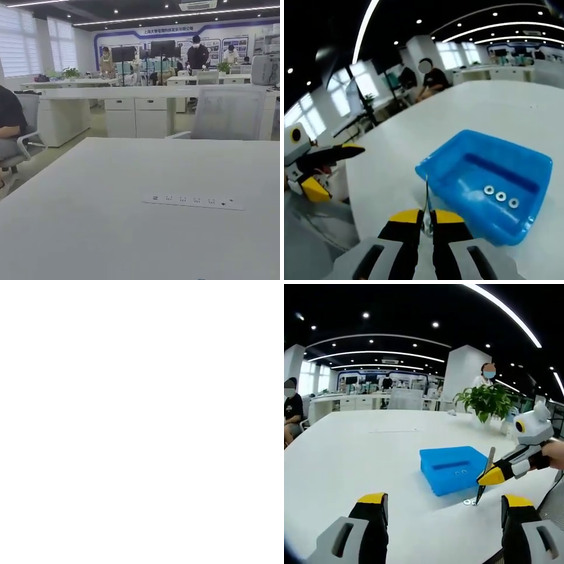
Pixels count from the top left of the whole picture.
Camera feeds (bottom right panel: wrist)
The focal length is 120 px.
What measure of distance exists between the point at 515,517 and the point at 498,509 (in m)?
0.20

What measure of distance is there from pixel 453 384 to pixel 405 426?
9.923ft

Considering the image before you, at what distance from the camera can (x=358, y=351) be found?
3.59 metres

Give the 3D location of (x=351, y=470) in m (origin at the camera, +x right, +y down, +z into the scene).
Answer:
(-0.200, 0.115, 0.272)

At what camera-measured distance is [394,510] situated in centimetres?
18.2

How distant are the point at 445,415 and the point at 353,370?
5.48m

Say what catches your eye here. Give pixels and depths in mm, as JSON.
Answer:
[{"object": "table", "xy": [358, 459], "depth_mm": 327}]

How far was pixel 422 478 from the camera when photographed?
0.921 ft

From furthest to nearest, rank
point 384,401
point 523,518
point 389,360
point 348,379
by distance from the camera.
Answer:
1. point 389,360
2. point 348,379
3. point 384,401
4. point 523,518

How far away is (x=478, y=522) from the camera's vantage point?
0.15 metres

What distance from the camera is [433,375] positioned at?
4941 millimetres

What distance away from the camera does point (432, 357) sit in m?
4.40

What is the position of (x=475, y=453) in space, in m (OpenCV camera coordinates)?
(0.152, 0.087, 0.334)

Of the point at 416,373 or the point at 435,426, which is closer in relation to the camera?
the point at 435,426

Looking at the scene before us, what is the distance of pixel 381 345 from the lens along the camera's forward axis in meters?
3.65

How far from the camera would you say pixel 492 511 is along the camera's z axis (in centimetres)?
17.1

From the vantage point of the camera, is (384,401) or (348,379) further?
(348,379)

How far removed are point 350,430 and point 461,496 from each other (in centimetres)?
56.9
